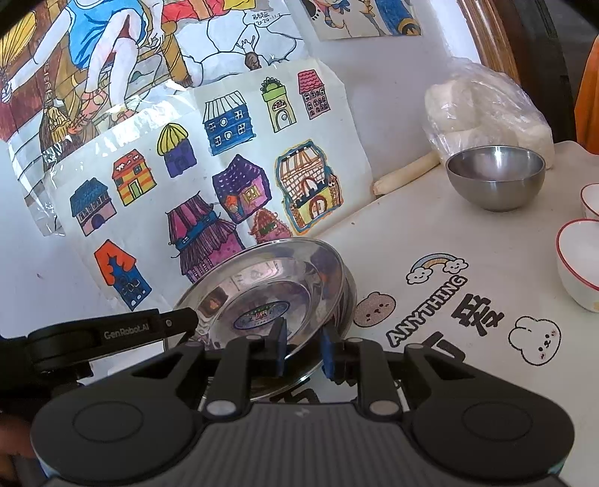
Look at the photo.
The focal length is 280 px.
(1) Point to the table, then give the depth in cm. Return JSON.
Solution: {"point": [431, 240], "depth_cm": 27}
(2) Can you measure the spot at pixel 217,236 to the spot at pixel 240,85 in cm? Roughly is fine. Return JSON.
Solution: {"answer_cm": 17}
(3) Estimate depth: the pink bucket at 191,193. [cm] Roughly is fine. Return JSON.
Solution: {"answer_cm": null}
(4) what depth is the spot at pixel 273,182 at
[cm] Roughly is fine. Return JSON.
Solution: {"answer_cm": 31}
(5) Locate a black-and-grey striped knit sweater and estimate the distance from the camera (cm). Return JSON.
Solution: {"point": null, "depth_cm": null}
